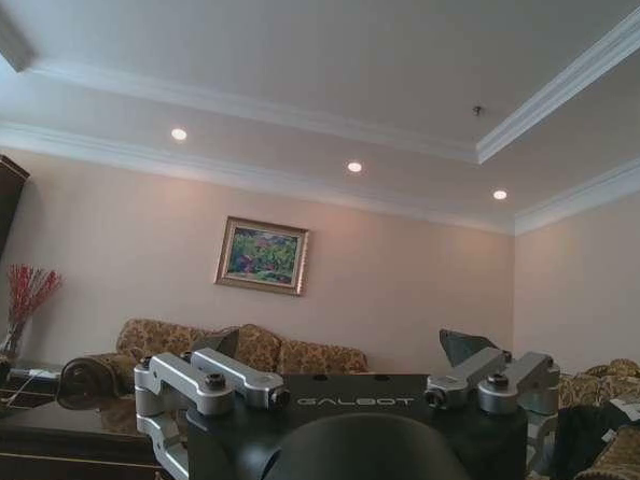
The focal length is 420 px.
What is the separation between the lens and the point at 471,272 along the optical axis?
4.135 m

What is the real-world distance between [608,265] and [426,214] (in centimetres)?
160.1

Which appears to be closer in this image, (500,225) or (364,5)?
(364,5)

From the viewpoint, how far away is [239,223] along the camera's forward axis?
3847 mm

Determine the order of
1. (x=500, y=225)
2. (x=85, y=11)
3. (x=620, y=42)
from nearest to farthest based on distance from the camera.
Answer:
(x=620, y=42)
(x=85, y=11)
(x=500, y=225)

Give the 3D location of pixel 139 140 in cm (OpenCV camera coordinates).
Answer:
(-158.9, -88.0, 369.6)

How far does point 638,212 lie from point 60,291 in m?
4.476

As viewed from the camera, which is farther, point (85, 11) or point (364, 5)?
point (85, 11)

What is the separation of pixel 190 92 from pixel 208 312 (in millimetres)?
1801

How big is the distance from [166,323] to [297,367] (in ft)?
3.652

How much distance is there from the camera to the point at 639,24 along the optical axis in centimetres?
192.6

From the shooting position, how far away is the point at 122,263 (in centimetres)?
359.5

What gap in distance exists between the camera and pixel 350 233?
4017 mm

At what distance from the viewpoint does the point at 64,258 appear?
351.9cm

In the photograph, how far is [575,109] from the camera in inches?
98.12

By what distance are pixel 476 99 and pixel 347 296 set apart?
199.2 cm

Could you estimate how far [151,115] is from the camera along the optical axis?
3.228 metres

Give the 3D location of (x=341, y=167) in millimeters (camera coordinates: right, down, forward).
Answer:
(186, -644, 3727)

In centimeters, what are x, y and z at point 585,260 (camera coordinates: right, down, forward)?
(212.6, 16.8, 333.9)

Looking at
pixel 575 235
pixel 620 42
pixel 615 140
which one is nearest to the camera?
pixel 620 42

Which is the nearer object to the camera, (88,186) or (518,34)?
(518,34)

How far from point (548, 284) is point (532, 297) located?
23.3 centimetres

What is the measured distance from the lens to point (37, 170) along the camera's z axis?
3642mm
